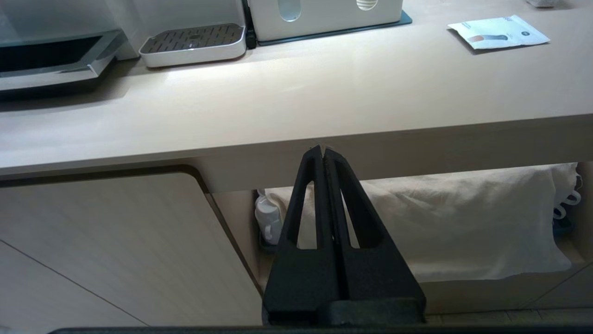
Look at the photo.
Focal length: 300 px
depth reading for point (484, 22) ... 0.526 meters
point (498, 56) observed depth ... 0.466 meters
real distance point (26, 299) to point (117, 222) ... 0.564 meters
